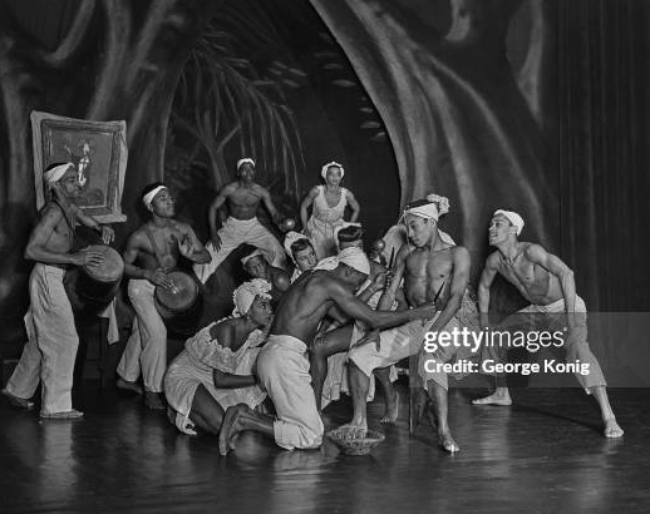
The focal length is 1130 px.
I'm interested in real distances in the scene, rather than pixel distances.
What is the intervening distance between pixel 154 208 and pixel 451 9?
3.61 meters

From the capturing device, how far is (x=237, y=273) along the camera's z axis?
10075mm

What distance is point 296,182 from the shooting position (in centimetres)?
1043

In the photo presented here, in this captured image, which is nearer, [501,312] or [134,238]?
[134,238]

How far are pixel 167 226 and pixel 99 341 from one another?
4.37 feet

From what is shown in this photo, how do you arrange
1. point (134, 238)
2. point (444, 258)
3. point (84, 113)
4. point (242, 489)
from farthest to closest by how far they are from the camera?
point (84, 113) → point (134, 238) → point (444, 258) → point (242, 489)

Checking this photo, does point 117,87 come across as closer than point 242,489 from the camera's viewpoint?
No

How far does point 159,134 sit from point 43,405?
10.9 ft

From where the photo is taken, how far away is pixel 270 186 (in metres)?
10.4

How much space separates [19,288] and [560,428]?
15.6 feet

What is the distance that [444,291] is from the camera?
21.6 feet

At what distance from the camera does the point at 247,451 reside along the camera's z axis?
239 inches

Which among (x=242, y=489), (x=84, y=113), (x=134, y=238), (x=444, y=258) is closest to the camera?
(x=242, y=489)

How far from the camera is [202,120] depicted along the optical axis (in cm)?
1029

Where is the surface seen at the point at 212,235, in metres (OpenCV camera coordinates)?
(-0.93, -0.18, 9.32)

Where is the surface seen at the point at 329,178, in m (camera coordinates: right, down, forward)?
(0.04, -0.65, 9.33)

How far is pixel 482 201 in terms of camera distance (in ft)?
33.0

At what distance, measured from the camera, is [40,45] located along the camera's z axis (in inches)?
379

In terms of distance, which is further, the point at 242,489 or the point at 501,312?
the point at 501,312

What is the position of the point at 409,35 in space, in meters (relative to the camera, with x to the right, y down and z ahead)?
(0.76, -1.98, 10.08)

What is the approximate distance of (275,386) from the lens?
20.0ft

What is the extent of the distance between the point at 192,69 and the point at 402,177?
84.4 inches

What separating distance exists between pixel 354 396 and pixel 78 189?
239cm
